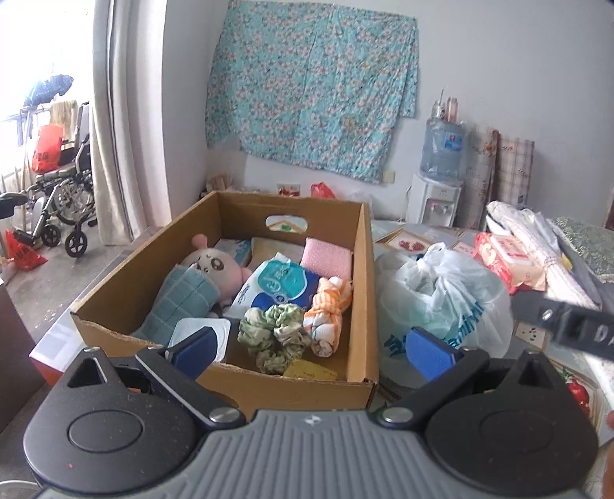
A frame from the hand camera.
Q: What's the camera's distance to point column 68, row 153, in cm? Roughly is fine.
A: Looks like 140 centimetres.
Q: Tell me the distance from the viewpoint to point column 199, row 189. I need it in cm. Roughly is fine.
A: It's about 189 centimetres away.
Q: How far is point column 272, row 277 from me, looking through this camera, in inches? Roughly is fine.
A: About 16 inches from the camera.
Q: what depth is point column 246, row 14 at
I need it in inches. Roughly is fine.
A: The camera is 59 inches from point column 246, row 14.
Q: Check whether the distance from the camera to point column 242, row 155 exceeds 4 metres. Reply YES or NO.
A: NO
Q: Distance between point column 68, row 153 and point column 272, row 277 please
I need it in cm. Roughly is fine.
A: approx 195 centimetres
